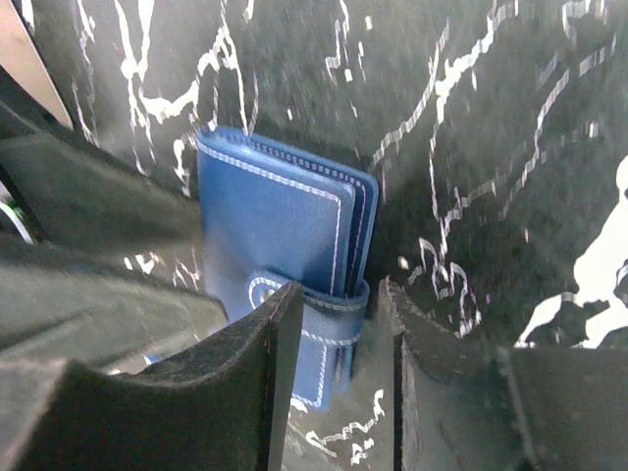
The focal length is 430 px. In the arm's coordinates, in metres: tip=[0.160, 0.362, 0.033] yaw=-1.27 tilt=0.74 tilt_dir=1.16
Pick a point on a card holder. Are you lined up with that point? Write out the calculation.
Card holder: at (287, 201)
Going straight down, the gripper lands at: (338, 289)
Error right in the picture ≈ -0.019 m
Error up in the picture ≈ 0.029 m
Picture right, in the arm's axes = (cos(yaw), sin(yaw)) = (cos(-1.27), sin(-1.27)) = (0.296, -0.955)
Picture up, in the arm's axes = (-sin(yaw), cos(yaw)) = (0.955, 0.296)
Move = error right × picture right + error up × picture up = -0.019 × (0.296, -0.955) + 0.029 × (0.955, 0.296) = (0.022, 0.027) m
Target = tip + move = (0.160, 0.362) + (0.022, 0.027) = (0.182, 0.389) m
Distance to move = √(0.022² + 0.027²) = 0.035 m
Lined up (within 0.02 m)? 0.035 ≥ 0.02, so no
